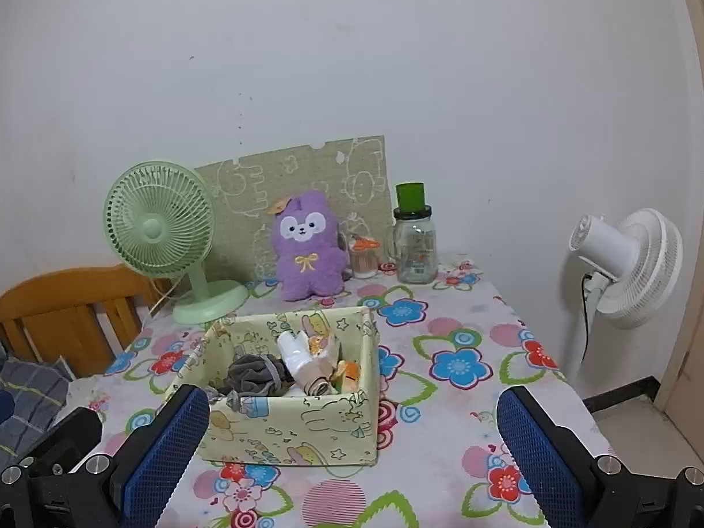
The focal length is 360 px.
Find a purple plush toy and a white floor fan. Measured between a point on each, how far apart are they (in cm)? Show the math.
Purple plush toy: pixel (305, 233), depth ≈ 66.6 cm
White floor fan: pixel (637, 259), depth ≈ 57.6 cm
Gap across the image ≈ 70.3 cm
Depth gap = 66.6 - 57.6 = 9.0 cm
Distance = √(gap across the image² + depth gap²) = √(70.3² + 9.0²) = 70.9 cm
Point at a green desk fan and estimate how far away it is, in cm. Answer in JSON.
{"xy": [158, 214], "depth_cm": 51.7}
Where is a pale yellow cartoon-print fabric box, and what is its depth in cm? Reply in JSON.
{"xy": [283, 430], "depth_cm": 28.9}
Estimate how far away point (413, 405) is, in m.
0.380
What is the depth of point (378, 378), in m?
0.377
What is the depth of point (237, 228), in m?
0.760
